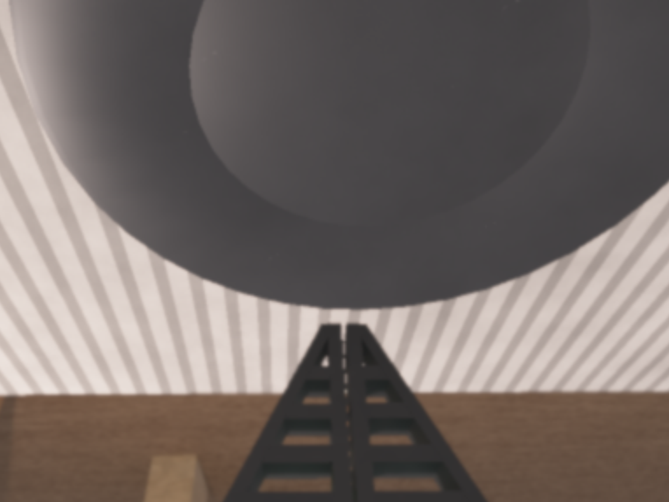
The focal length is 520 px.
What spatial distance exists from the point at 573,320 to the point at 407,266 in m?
0.129

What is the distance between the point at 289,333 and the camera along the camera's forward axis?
31.2cm

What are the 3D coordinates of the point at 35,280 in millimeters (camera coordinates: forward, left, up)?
(262, 153, -15)

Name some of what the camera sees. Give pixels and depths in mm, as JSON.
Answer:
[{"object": "plate", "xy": [394, 21], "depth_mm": 165}]

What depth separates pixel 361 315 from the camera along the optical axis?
11.87 inches

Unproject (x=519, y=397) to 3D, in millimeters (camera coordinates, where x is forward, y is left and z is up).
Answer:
(1875, -640, -505)

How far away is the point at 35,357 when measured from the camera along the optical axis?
0.319m

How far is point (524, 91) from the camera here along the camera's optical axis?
0.618ft

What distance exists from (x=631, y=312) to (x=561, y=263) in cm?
7.4

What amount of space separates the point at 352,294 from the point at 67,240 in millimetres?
139

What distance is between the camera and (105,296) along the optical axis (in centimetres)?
27.5

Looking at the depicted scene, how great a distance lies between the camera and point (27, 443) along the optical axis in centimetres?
198.3

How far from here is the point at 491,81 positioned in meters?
0.184

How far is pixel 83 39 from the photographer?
154 mm
